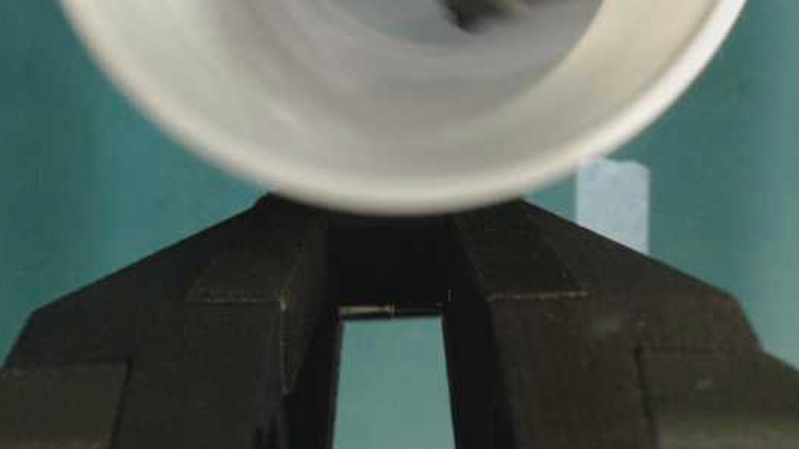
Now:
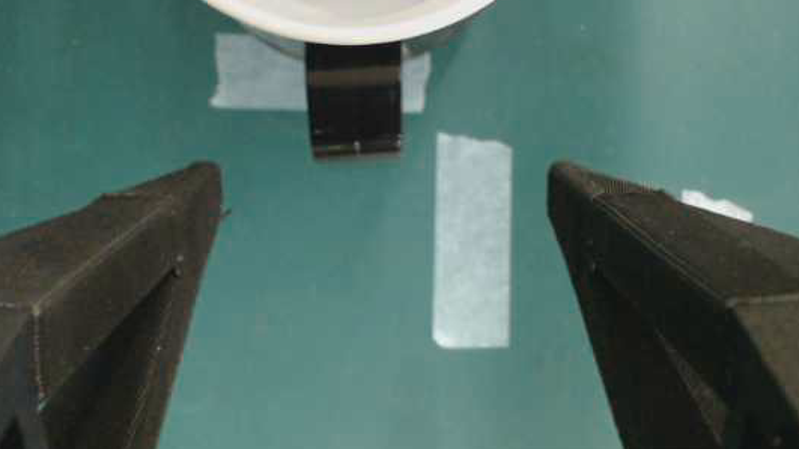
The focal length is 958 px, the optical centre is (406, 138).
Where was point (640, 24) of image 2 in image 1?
[777, 49]
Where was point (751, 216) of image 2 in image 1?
out of view
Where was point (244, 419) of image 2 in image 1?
[401, 415]
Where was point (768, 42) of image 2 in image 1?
out of view
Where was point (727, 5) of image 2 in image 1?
out of view
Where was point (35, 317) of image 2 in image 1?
on the gripper
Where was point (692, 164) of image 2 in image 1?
out of view
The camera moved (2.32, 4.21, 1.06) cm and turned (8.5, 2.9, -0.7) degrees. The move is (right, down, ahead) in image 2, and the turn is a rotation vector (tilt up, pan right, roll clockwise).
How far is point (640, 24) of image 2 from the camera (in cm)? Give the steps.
In image 1: (777, 49)
Lens distortion: small
Corrected for the turn = (777, 49) rotated by (-8.5, -2.9, 0.7) degrees = (722, 196)
Disparity in y = 196 - 24 = 172 px
Pixels from centre = 196 - 138 = 58 px
Depth = (focal length × move down - pixels from centre × move ahead) / disparity = (958 × 4.21 - 58 × 1.06) / 172 = (4033.18 - 61.48) / 172 = 3971.7 / 172 = 23.1 cm
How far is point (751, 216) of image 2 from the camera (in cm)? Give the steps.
In image 1: out of view, so can't triangulate
Depth ≈ 22.7 cm
